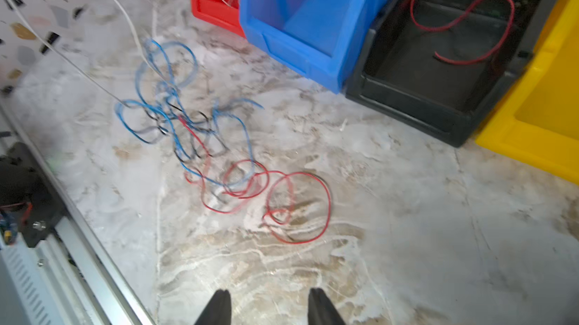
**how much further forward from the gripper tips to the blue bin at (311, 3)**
35.2 centimeters

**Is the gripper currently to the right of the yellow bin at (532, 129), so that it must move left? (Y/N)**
N

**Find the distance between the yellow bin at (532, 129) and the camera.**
19.3 centimeters

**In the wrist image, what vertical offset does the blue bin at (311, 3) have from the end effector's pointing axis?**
Up by 13.5 centimeters

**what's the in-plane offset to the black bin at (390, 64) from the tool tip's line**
Right by 14.5 centimeters, up by 6.4 centimeters

